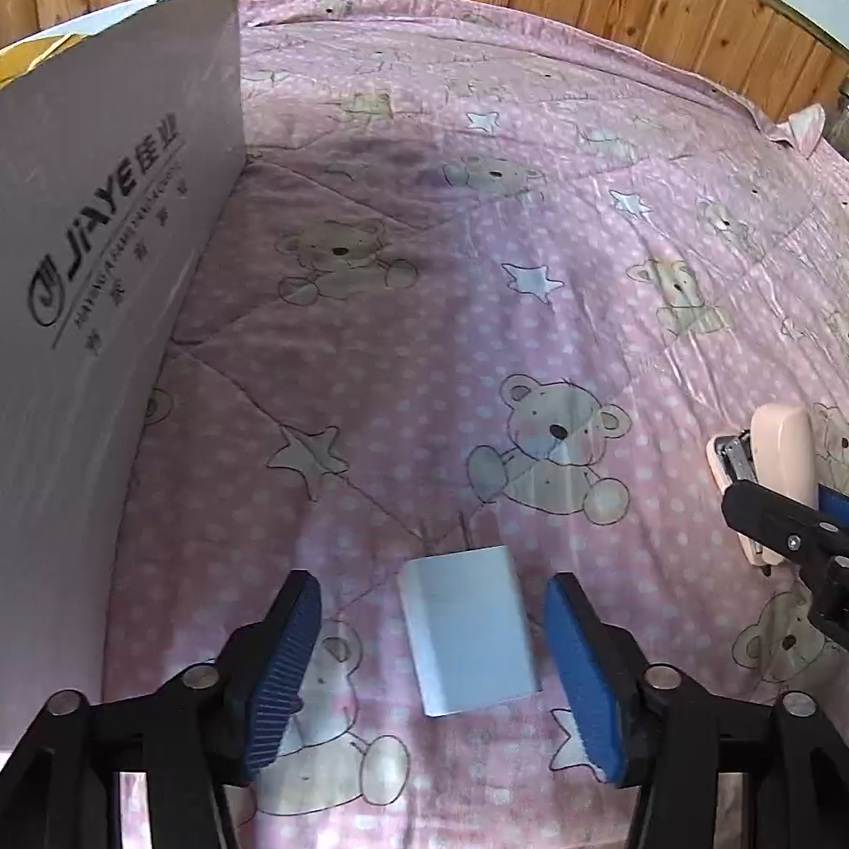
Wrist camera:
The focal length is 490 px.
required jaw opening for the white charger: 3.1 centimetres
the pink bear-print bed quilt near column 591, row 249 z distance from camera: 23.4 centimetres
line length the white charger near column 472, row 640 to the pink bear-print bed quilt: 20.7 centimetres
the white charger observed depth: 12.0 centimetres
